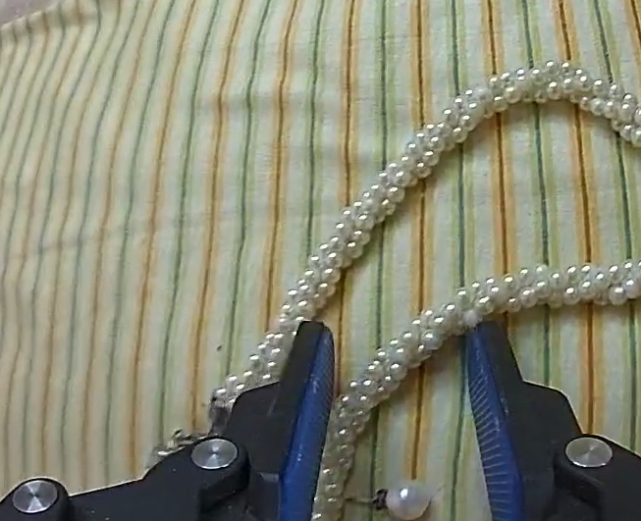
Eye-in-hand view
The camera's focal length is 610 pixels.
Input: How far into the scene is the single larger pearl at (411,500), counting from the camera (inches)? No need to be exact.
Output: 5
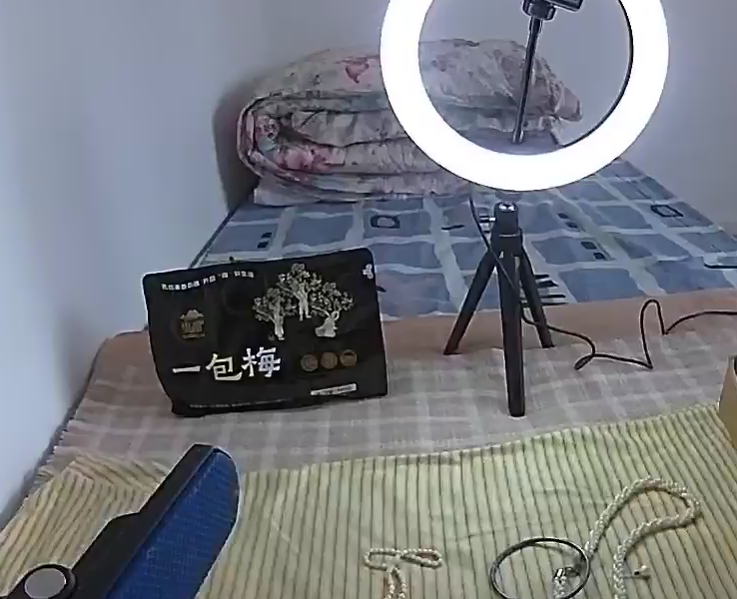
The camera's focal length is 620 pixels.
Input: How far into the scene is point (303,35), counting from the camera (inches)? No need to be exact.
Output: 65
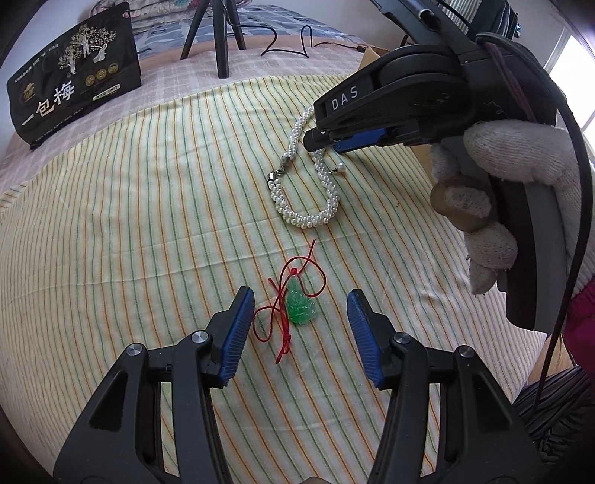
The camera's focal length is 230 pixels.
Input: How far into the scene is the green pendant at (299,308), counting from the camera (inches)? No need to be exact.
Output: 5
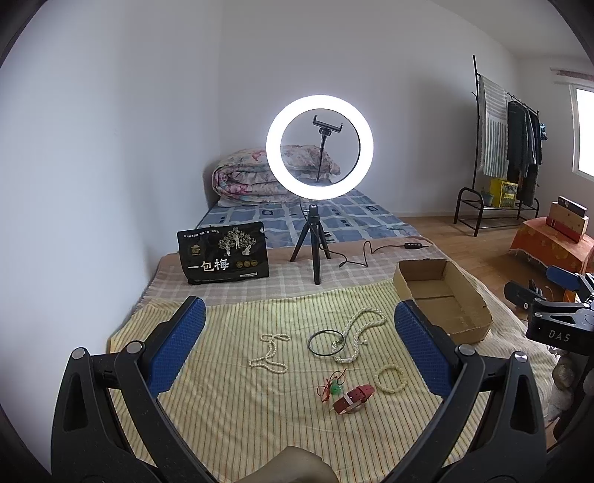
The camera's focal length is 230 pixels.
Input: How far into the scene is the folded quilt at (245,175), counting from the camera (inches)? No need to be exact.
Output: 49
